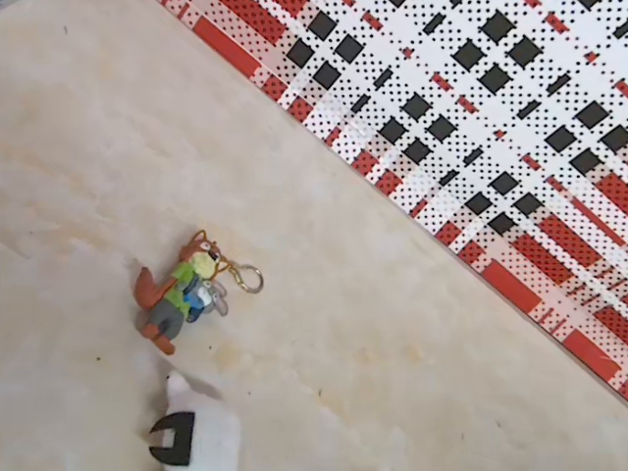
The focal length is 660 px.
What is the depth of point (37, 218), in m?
0.379
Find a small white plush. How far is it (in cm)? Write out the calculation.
Location: (193, 431)
Edges: (160, 440), (239, 444)
Size in pixels = √((239 − 160)² + (444 − 440)²) = 79 px
True size ≈ 4.1 cm
Distance from the camera = focal length × true size / size in pixels = 660 × 4.1 / 79 = 34.3 cm
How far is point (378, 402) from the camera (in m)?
0.461
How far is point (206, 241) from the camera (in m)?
0.422
